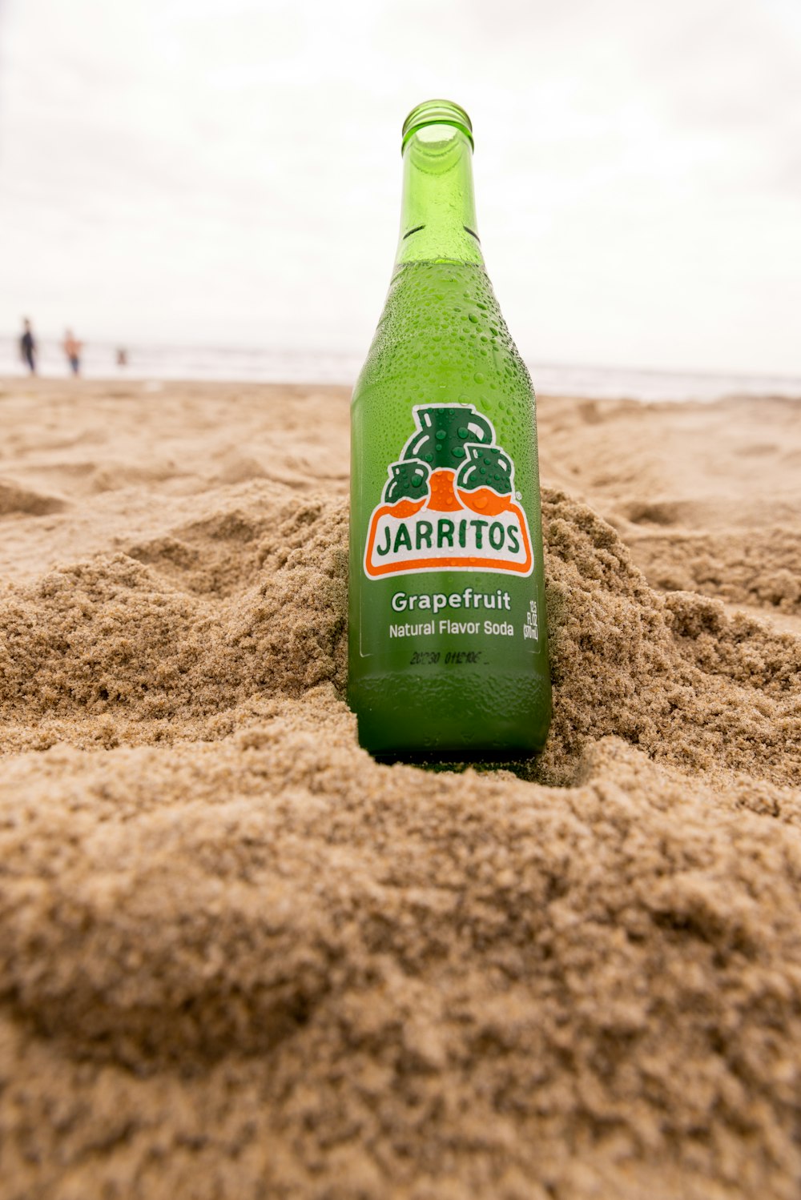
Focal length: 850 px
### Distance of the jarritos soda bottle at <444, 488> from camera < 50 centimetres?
yes

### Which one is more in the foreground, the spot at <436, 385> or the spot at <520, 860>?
In the depth comparison of the spot at <436, 385> and the spot at <520, 860>, the closer one is the spot at <520, 860>.

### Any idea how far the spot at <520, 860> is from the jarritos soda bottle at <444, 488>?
Between the spot at <520, 860> and the jarritos soda bottle at <444, 488>, the distance is 12.4 centimetres.

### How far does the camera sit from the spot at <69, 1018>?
Relative to the camera, the spot at <69, 1018> sits at a depth of 18.4 centimetres.

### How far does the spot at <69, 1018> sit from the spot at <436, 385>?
Going straight from the spot at <436, 385> to the spot at <69, 1018> covers 22.3 centimetres.

